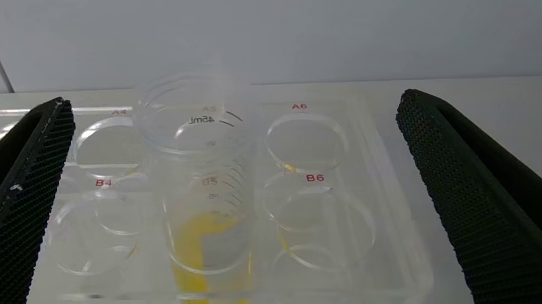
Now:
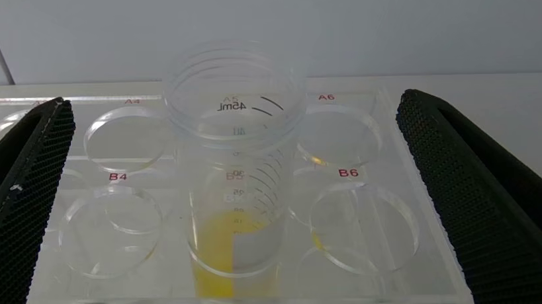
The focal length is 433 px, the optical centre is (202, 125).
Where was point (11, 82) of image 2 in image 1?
[11, 91]
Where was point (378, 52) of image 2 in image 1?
[356, 60]
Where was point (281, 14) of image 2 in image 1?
[261, 26]
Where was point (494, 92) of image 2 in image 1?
[466, 97]
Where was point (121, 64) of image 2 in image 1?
[112, 75]
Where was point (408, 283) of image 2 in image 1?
[374, 278]
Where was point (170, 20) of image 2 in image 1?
[157, 34]
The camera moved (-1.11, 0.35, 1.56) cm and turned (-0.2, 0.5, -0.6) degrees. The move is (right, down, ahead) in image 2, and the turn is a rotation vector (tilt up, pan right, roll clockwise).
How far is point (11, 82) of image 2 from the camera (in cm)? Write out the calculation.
In image 1: (11, 91)
Lens distortion: small
Without the rotation = (11, 91) rotated by (0.2, -0.5, 0.6) degrees = (7, 87)
Parallax in y = 87 - 82 = 5 px, too small to triangulate
Estimated depth ~ 29.0 cm
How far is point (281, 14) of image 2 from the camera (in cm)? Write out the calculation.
In image 1: (261, 26)
Lens distortion: small
Without the rotation = (261, 26) rotated by (0.2, -0.5, 0.6) degrees = (258, 25)
Parallax in x = 258 - 281 = -23 px
Pixels from centre = 258 - 202 = 56 px
Depth = (focal length * move right - pixels from centre * move ahead) / parallax = (433 * (-1.11) - 56 * 1.56) / (-23) = (-480.63 - 87.36) / (-23) = -567.99 / (-23) = 24.7 cm
